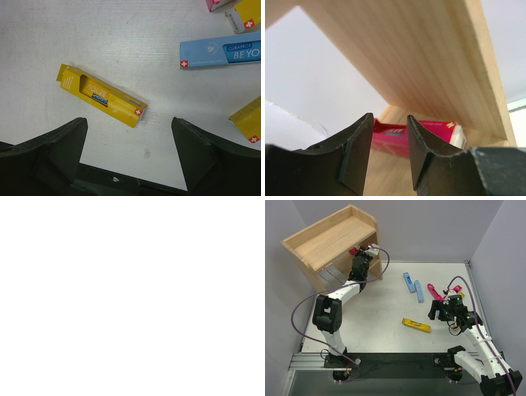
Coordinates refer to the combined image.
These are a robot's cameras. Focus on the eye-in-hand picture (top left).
Tell me the sideways offset of the yellow carton seen at column 102, row 96 relative to the end effector.
Answer:
Roughly 44 millimetres left for the yellow carton seen at column 102, row 96.
Is the gripper to the left of the blue carton seen at column 222, row 55 in the image? Yes or no?
Answer:
yes
How far forward must the end effector still travel before its fingertips come level with the blue carton seen at column 222, row 55?
Answer:
99 millimetres along the approach axis.
How far ahead of the fingertips, along the gripper's axis, is the yellow carton seen at column 102, row 96?
Answer:
The yellow carton seen at column 102, row 96: 101 millimetres.
